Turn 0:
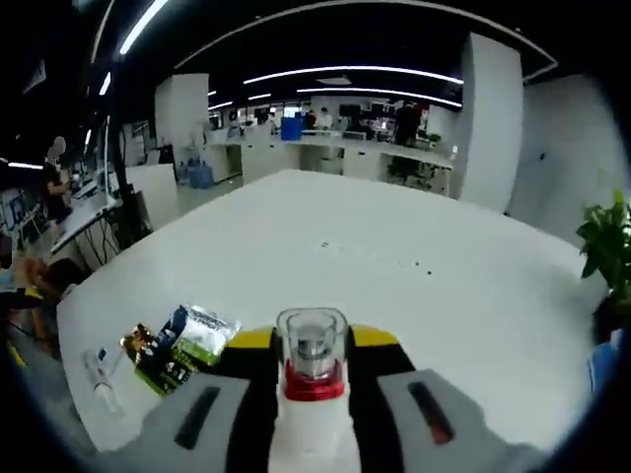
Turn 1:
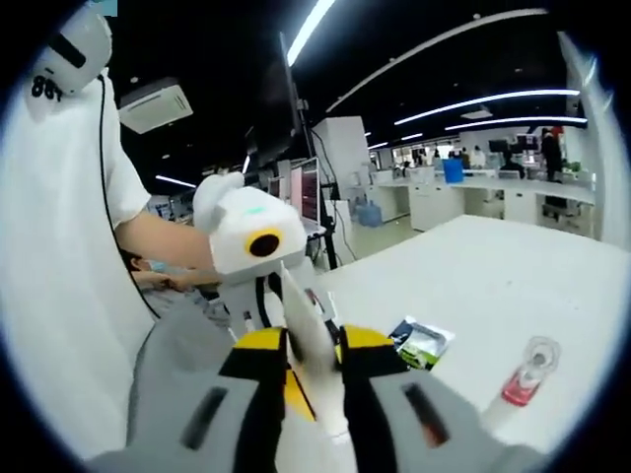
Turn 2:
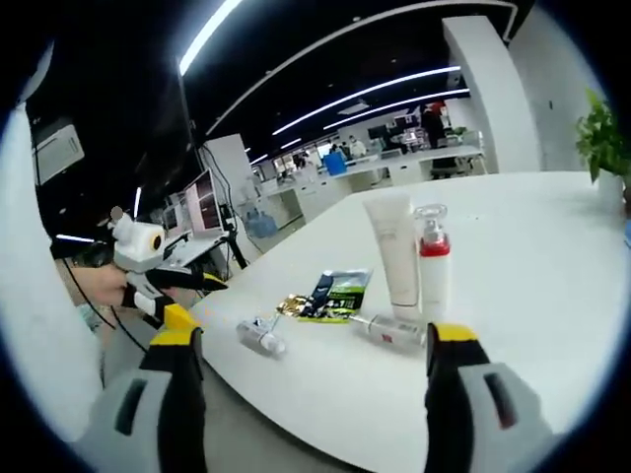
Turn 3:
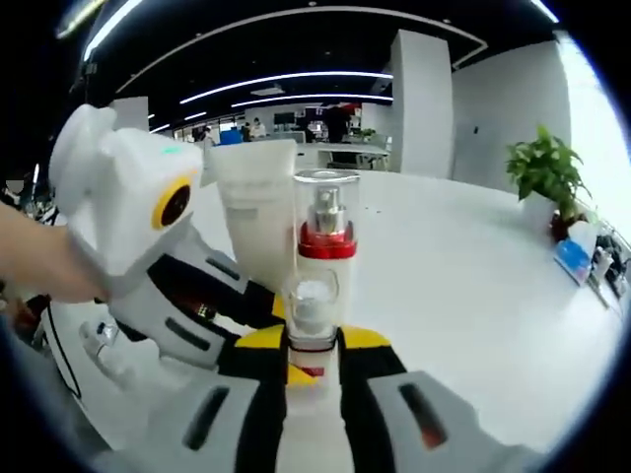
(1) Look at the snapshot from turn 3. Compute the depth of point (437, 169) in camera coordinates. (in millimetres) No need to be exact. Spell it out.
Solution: Two thousand three hundred millimetres
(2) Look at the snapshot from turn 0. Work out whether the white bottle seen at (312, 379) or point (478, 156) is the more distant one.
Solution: Point (478, 156)
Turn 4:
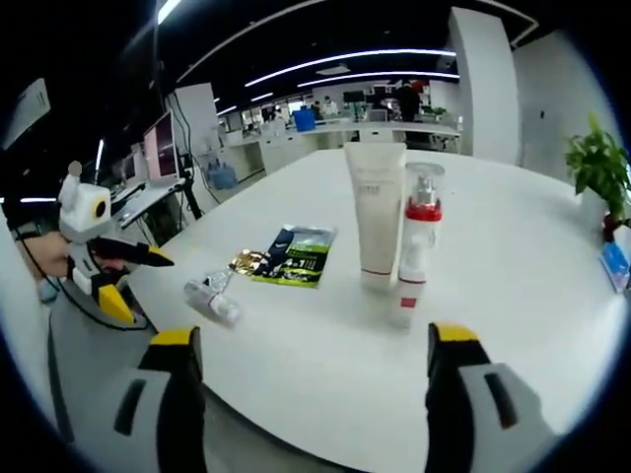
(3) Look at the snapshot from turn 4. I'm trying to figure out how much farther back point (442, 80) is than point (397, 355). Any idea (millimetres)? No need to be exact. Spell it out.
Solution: Three thousand one hundred forty-four millimetres
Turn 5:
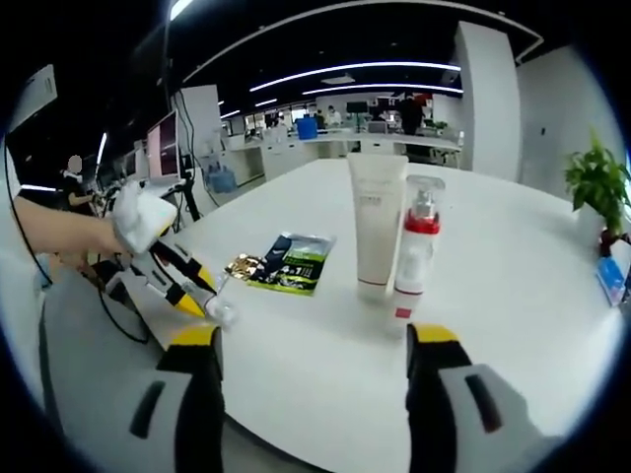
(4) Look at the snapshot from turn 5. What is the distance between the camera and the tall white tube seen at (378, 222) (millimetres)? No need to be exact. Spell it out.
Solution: Two hundred seven millimetres
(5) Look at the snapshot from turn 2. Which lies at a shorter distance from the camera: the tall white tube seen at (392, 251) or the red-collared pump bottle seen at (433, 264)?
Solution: The red-collared pump bottle
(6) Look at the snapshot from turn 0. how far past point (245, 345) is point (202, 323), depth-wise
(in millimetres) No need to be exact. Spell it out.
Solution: One hundred seventy-six millimetres
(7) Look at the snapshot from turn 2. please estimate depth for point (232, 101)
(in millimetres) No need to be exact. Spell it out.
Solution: Two thousand eight hundred sixty-three millimetres
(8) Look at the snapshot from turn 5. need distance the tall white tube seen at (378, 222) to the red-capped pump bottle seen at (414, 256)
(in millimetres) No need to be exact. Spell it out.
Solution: Sixty-three millimetres
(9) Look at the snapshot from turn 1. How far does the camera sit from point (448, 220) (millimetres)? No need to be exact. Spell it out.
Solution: Two thousand two hundred ninety-nine millimetres
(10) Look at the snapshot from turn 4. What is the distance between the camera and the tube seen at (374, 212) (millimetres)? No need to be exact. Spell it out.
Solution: Two hundred six millimetres
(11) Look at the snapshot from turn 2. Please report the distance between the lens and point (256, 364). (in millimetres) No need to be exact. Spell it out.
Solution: Two hundred seventy-nine millimetres
